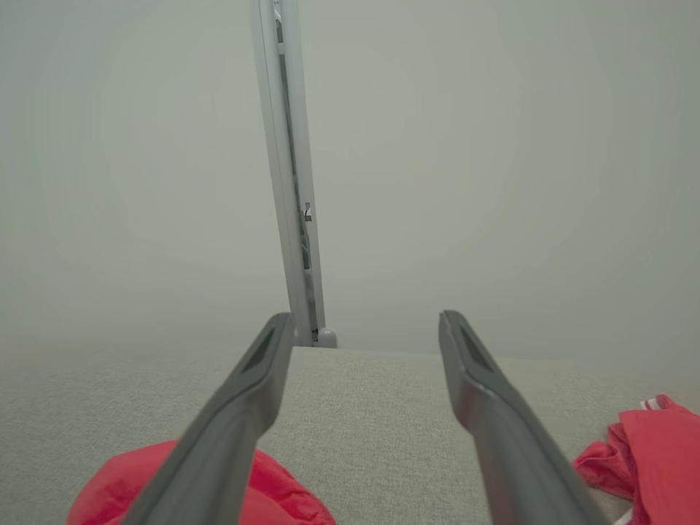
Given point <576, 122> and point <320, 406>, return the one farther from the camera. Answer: point <576, 122>
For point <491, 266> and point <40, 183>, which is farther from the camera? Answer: point <40, 183>
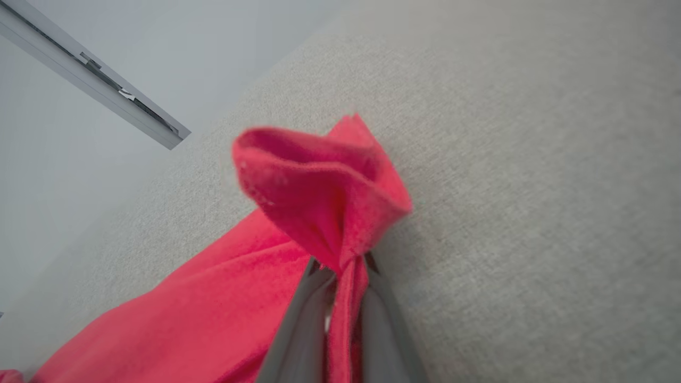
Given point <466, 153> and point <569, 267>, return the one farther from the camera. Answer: point <466, 153>
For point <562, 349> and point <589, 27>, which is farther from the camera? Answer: point <589, 27>
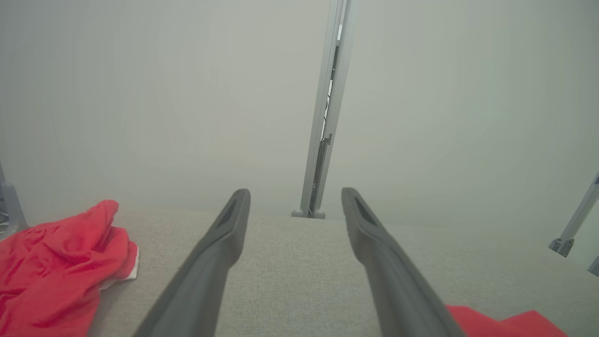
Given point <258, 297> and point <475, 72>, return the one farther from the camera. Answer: point <475, 72>
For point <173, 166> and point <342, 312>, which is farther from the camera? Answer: point <173, 166>
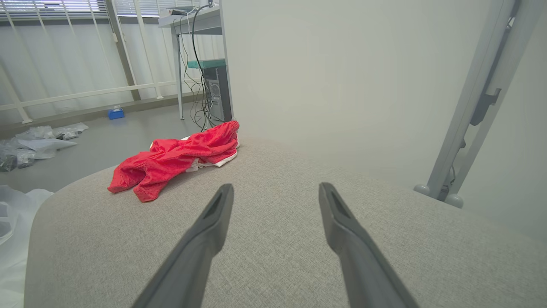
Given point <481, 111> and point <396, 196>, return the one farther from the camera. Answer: point <481, 111>
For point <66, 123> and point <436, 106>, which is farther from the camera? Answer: point <66, 123>
